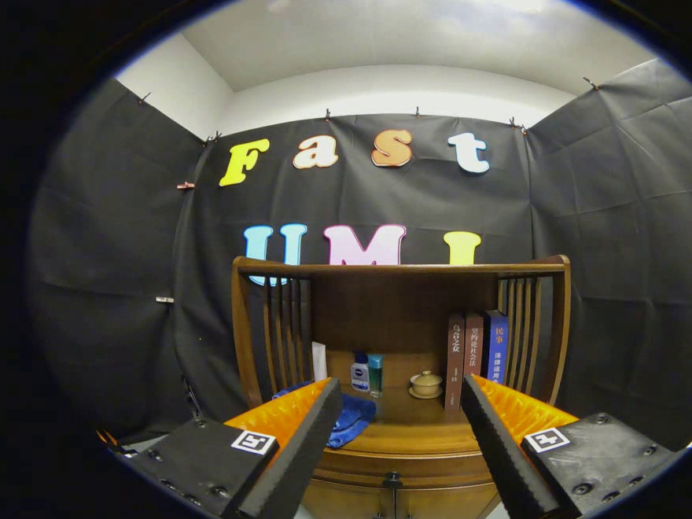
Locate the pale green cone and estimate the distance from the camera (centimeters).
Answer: I'd need a view that shows the pale green cone, and this one doesn't.
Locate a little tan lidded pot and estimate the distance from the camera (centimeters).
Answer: 426,384, 53 cm
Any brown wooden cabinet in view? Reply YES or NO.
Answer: YES
